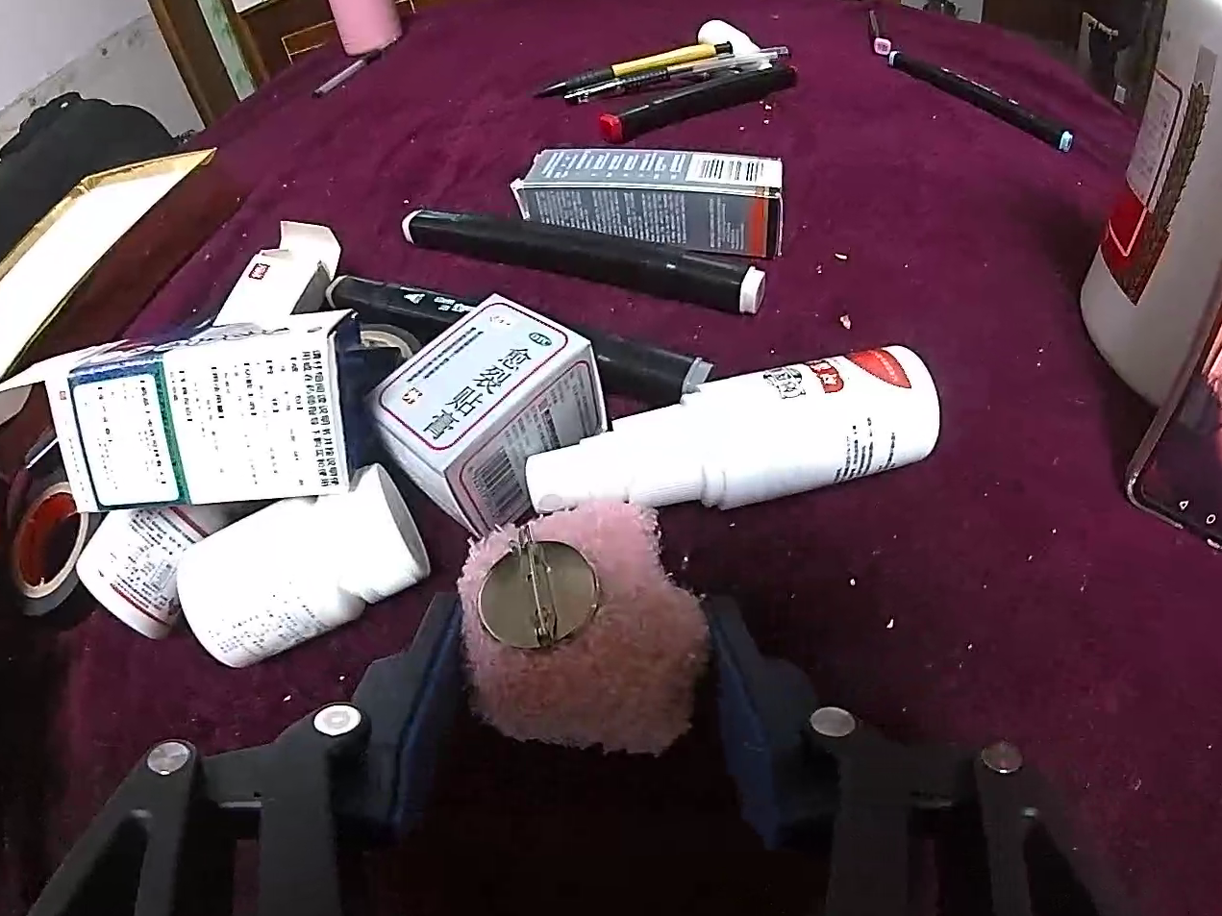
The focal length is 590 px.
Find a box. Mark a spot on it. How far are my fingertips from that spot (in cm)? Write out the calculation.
Where the fingertips would meet: pixel (584, 616), depth ≈ 12.9 cm
Box: pixel (504, 386), depth ≈ 12.9 cm
Forward = object depth - fingertip depth = 12.9 - 12.9 = 0.0 cm
Right of the fingertips ≈ -1.8 cm
Down from the fingertips ≈ -5.1 cm
Distance = √(forward² + right² + down²) = √(0.0² + (-1.8)² + (-5.1)²) = 5.4 cm
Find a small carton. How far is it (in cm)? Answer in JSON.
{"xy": [232, 412], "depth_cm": 10.8}
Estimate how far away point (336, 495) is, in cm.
12.2
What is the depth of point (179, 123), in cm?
121.1
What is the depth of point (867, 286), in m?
0.183
